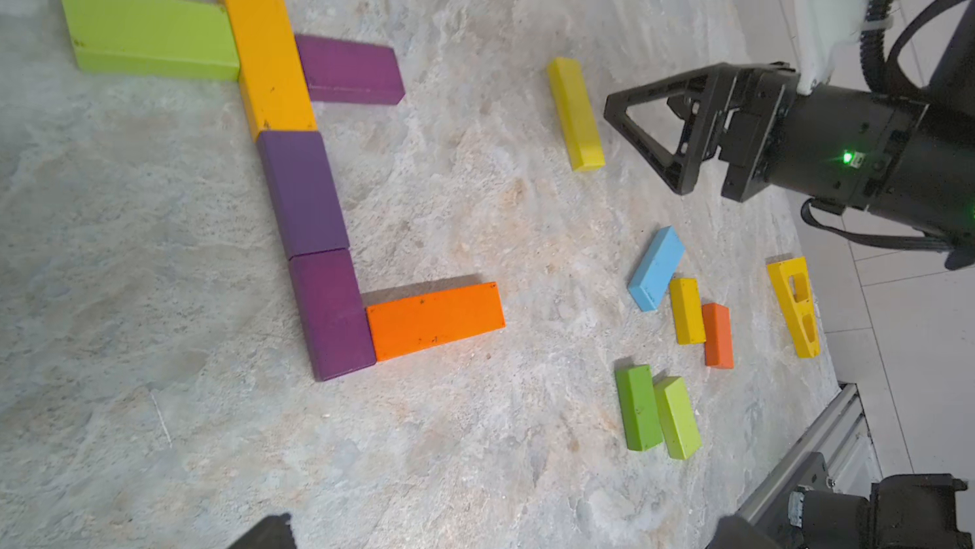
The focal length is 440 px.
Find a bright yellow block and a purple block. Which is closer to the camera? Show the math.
Bright yellow block: pixel (787, 273), depth ≈ 56.7 cm
Purple block: pixel (351, 71), depth ≈ 24.5 cm
Comparison: 24.5 < 56.7
Answer: purple block
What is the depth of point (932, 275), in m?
0.59
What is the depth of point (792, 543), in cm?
44.8
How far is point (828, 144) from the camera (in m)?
0.25
